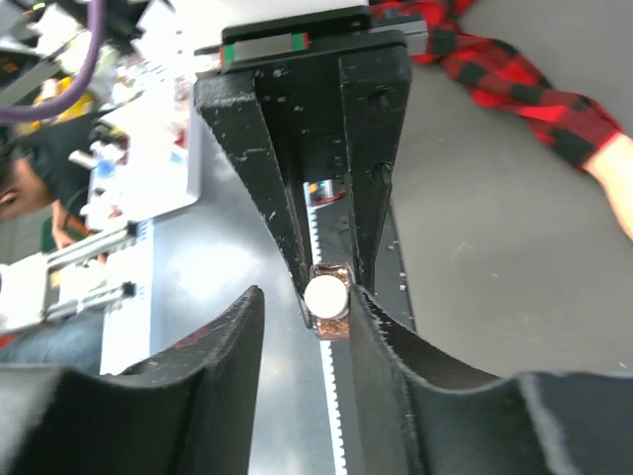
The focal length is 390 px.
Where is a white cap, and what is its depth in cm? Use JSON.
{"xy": [326, 296], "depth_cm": 15.0}
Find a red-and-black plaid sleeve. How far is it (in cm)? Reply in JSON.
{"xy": [570, 123], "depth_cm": 40.0}
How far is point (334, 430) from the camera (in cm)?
48.5
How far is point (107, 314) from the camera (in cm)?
75.6
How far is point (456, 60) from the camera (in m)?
0.494
